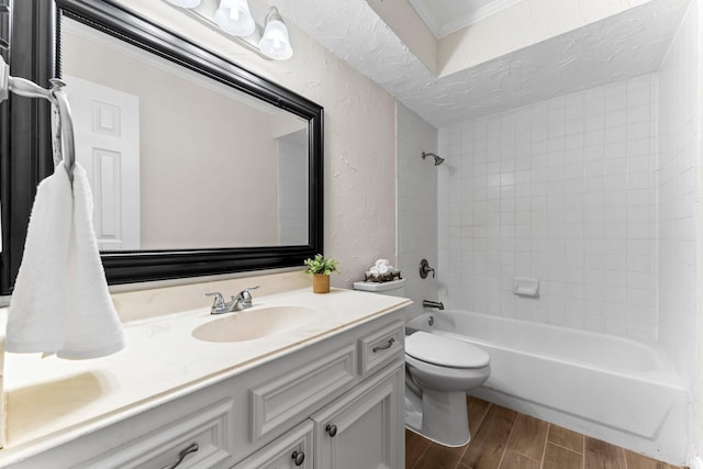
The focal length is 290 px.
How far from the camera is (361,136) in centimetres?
184

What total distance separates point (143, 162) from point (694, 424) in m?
2.46

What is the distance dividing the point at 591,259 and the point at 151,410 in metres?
2.63

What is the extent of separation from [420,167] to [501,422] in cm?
187

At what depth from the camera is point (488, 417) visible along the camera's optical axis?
176cm

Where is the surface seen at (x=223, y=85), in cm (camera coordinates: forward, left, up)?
(116, 51, 59)

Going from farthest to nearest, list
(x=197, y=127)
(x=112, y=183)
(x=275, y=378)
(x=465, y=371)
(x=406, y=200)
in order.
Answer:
(x=406, y=200)
(x=465, y=371)
(x=197, y=127)
(x=112, y=183)
(x=275, y=378)

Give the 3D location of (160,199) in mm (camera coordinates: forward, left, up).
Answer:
(989, 643, 119)

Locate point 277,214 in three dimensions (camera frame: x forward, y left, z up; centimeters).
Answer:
(135, 34, 9)

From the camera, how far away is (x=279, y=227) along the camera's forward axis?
136 cm

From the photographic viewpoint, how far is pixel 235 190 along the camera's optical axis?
3.94ft

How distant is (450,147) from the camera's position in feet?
9.02

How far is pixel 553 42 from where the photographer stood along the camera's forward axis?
154cm

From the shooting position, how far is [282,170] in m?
1.37

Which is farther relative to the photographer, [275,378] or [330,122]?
[330,122]

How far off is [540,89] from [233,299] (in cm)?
239

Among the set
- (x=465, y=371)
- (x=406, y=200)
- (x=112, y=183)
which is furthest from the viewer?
(x=406, y=200)

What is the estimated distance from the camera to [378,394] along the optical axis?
104cm

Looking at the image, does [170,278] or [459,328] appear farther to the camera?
[459,328]

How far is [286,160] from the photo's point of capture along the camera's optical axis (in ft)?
4.54

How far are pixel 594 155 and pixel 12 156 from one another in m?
2.95

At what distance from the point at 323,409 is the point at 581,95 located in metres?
2.66

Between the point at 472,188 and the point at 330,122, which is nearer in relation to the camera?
the point at 330,122
